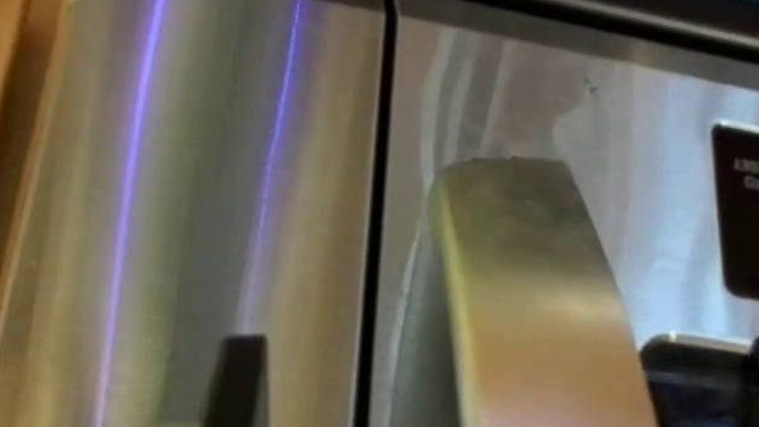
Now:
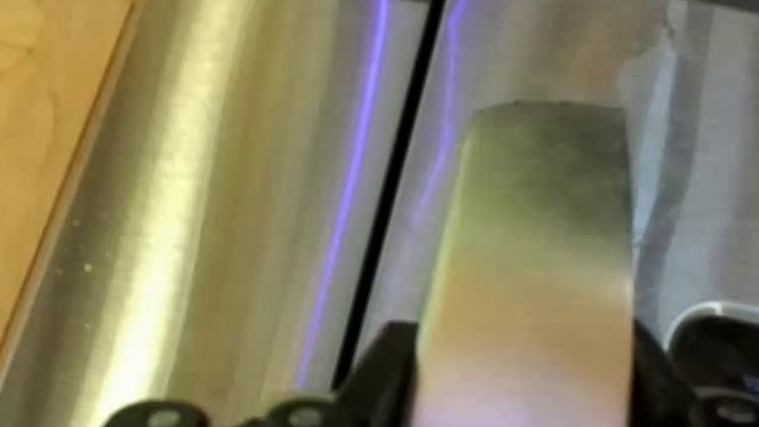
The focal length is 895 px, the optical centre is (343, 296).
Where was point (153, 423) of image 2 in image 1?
on the gripper
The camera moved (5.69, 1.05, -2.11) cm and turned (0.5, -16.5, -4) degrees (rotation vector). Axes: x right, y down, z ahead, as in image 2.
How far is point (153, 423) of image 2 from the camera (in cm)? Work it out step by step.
Match in image 1: it moves with the camera, so can't triangulate
Depth ≈ 11.9 cm
